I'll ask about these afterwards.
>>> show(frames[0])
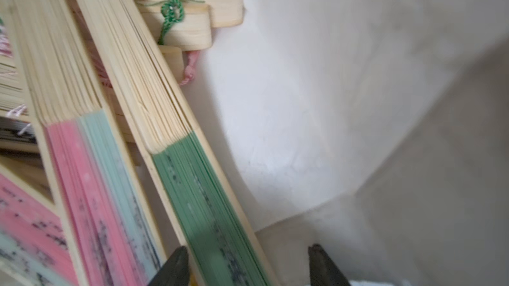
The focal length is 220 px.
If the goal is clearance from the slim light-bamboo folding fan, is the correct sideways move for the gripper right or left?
Right
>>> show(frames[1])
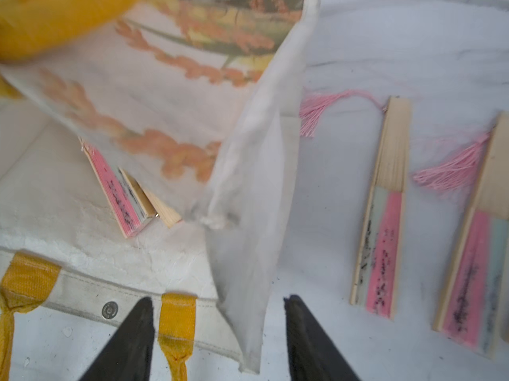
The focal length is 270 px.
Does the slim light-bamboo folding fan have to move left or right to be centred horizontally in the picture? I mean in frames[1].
Left
